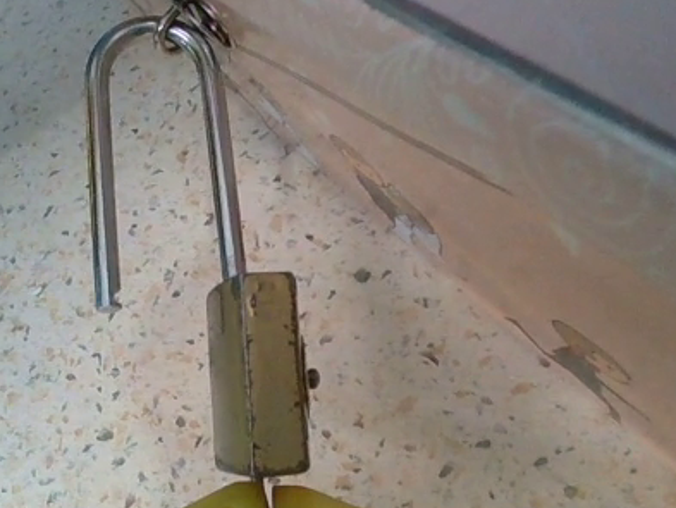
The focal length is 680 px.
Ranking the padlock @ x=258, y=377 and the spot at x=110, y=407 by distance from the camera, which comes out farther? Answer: spot at x=110, y=407
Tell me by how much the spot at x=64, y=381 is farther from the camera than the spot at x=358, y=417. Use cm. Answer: 2.9
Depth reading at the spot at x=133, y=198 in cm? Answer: 18.4
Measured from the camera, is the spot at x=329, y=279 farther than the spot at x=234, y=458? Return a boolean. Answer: true
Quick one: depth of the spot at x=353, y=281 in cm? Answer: 14.9
